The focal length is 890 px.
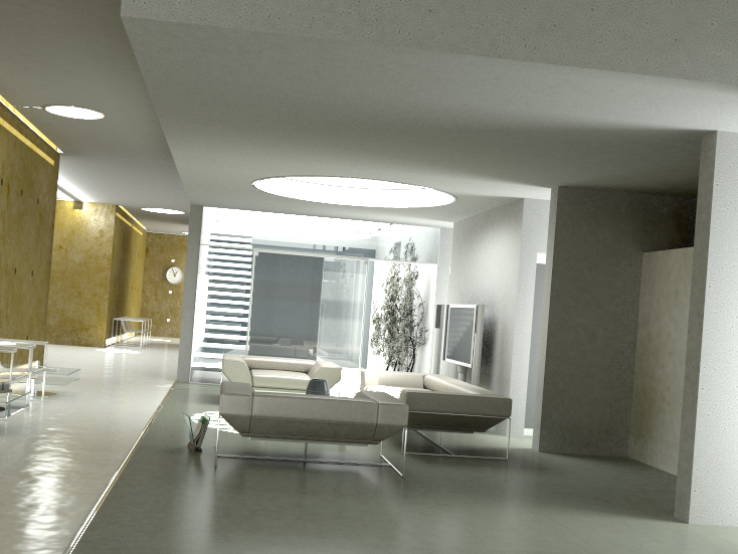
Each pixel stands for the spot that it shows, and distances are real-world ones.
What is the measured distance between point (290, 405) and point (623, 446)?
13.3 feet

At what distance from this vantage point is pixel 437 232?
14.1 metres

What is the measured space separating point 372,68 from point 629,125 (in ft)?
6.71

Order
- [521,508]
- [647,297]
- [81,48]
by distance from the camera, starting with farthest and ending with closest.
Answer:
[647,297], [81,48], [521,508]

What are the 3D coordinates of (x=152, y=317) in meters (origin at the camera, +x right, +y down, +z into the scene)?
(-6.89, 1.28, 28.06)

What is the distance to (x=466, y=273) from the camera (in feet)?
40.6

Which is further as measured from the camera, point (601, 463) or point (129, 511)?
point (601, 463)

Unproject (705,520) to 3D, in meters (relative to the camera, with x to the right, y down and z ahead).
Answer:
(2.30, 1.67, 6.16)

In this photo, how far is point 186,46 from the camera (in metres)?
5.08

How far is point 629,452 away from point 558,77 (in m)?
5.17

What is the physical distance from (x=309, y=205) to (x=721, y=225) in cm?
707

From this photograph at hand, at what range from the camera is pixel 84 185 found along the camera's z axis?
17068 millimetres

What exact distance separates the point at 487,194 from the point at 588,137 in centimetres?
340

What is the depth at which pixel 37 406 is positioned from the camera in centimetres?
932

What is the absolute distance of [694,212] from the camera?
9380 mm

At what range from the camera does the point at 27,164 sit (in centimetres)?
1139

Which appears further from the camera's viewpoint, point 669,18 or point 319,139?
point 319,139

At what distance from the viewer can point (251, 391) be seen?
278 inches

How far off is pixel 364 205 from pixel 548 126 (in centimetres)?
569

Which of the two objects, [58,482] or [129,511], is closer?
[129,511]

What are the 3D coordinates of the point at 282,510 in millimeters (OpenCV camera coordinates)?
(-542, 1453, 5501)

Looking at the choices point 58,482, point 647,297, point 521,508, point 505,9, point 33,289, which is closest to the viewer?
point 505,9

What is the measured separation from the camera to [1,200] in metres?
10.2
